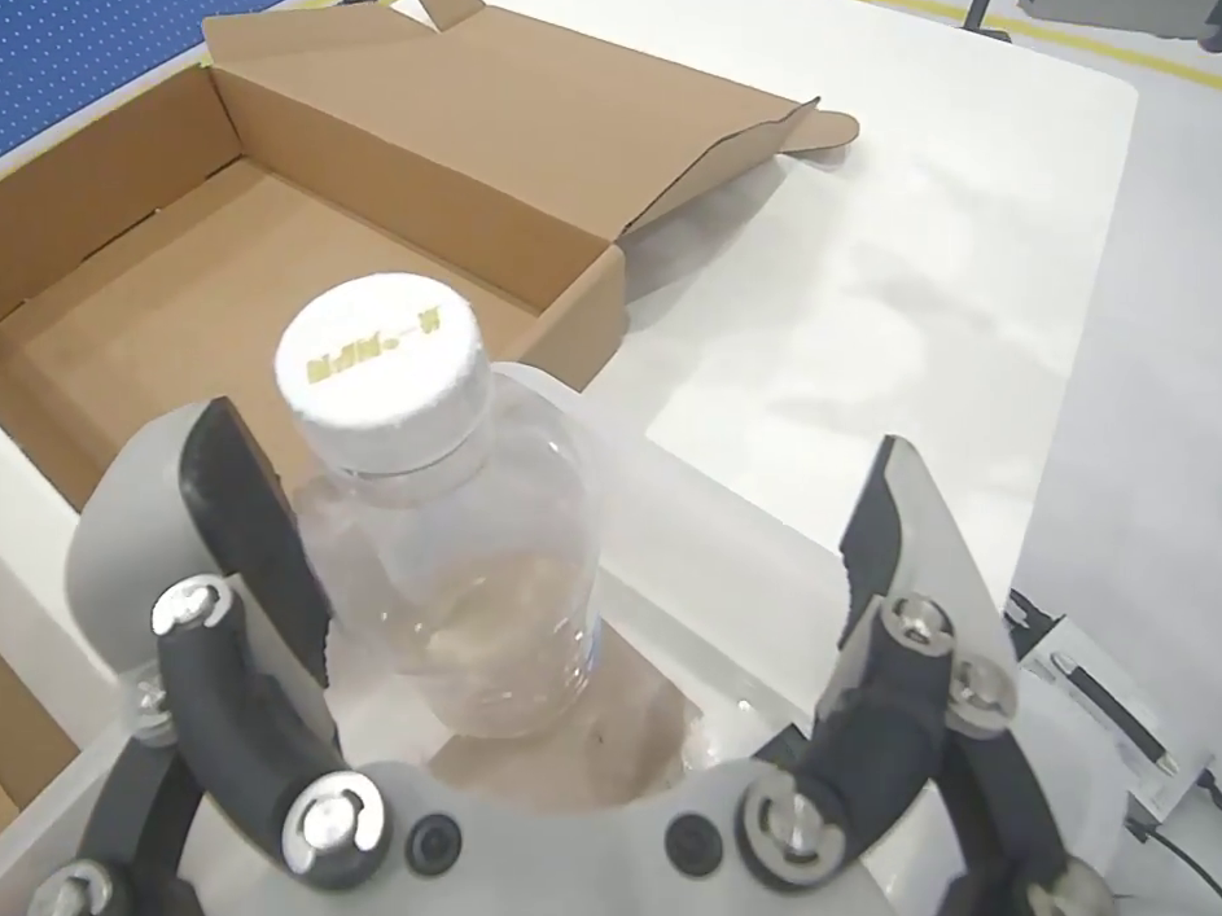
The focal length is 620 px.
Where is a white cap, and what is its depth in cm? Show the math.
Location: (382, 367)
Opposite edges: (287, 404), (481, 345)
Span in pixels = √((481 - 287)² + (404 - 345)²) = 203 px
Real span ≈ 3.3 cm
Distance = focal length · real span / span in pixels = 620 · 3.3 / 203 = 10.1 cm
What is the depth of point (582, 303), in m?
0.265
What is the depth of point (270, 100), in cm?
37.4
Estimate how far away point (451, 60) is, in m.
0.431
